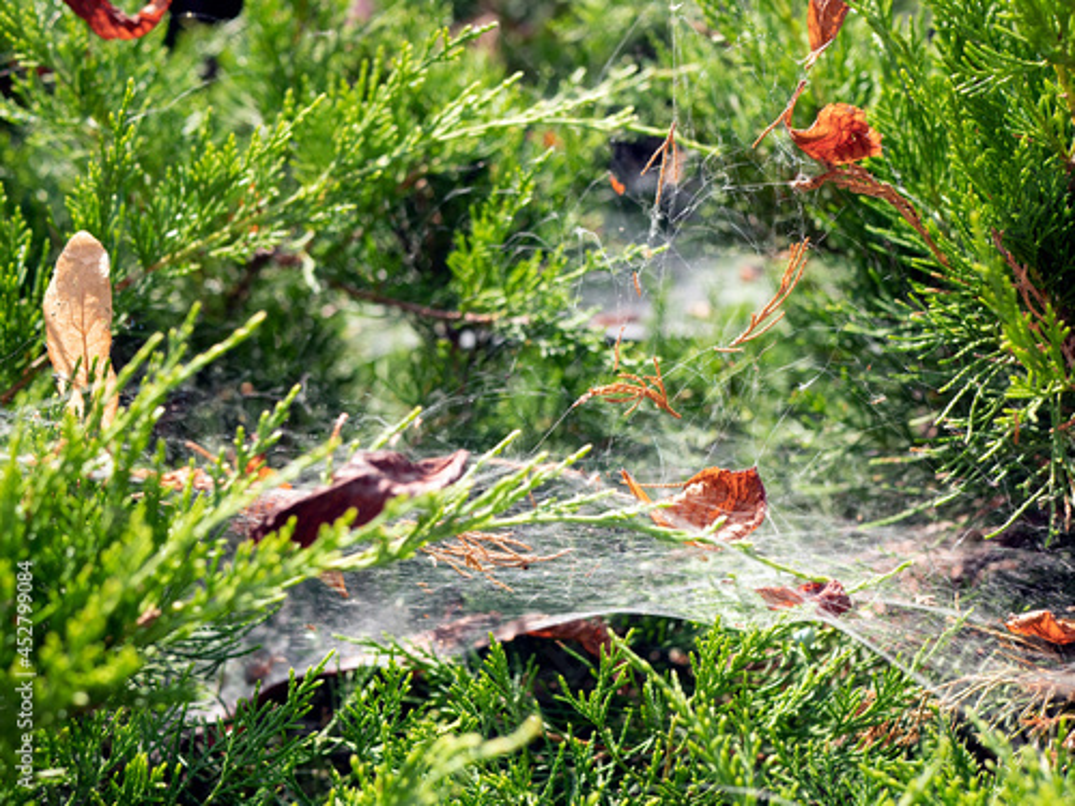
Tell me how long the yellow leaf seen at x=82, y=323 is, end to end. About 4.8 centimetres.
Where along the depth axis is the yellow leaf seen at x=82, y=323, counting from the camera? About 24.0 centimetres.
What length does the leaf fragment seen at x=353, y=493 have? About 5.1 centimetres.
